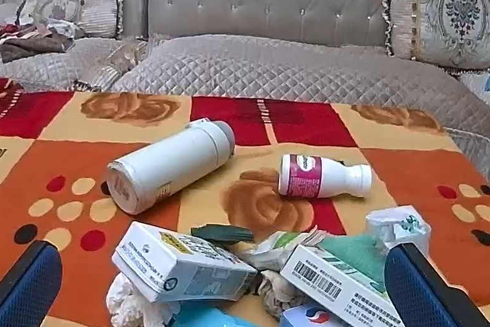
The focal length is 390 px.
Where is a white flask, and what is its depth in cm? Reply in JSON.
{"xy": [157, 171], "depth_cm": 41.8}
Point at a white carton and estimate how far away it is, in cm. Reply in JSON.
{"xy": [167, 265], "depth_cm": 22.9}
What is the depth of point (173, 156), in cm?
44.0
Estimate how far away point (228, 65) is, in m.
1.314
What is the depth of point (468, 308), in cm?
7.3
